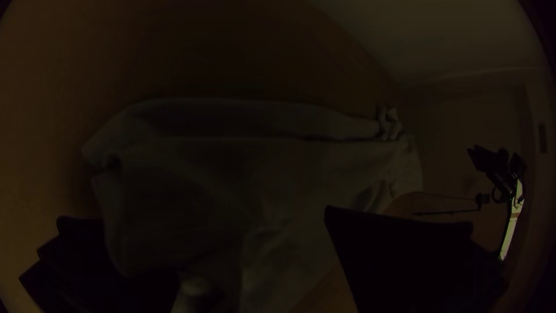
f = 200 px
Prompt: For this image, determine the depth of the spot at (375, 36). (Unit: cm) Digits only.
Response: 42.0

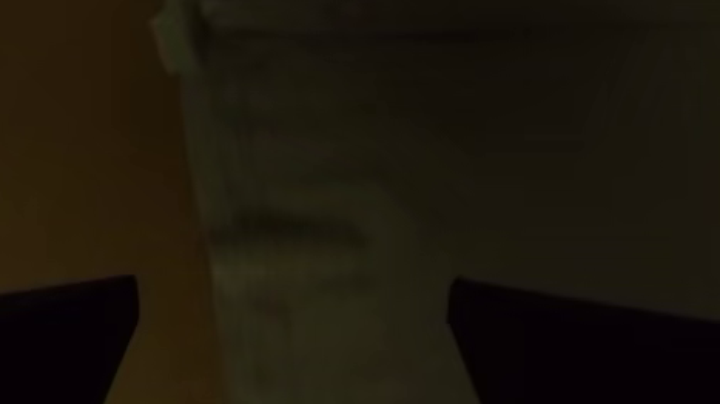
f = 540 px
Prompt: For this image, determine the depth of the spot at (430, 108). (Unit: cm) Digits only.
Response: 26.3

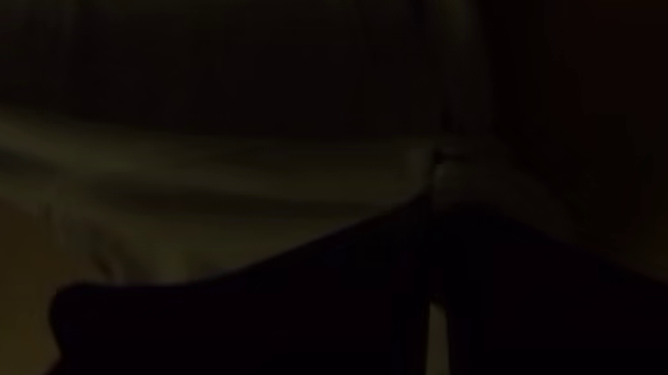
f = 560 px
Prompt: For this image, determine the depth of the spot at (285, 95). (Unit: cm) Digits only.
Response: 19.4

